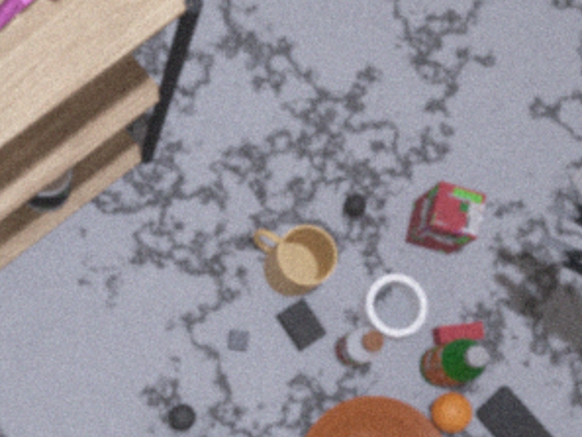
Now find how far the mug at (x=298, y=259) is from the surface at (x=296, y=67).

~1.0 ft

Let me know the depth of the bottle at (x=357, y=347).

~5.1 ft

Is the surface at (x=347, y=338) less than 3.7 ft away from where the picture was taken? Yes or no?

no

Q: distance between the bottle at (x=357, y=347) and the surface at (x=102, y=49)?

~2.1 ft

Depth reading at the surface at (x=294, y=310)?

~5.4 ft

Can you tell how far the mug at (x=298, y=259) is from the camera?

~5.5 ft

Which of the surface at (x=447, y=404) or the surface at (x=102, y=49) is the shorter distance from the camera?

the surface at (x=102, y=49)

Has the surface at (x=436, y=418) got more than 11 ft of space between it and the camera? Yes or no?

no

